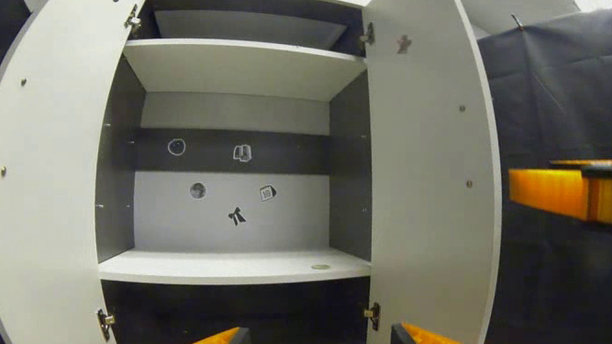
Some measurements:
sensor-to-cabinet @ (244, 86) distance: 689 mm
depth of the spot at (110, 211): 472 mm
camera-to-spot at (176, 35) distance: 661 mm
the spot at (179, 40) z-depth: 468 mm
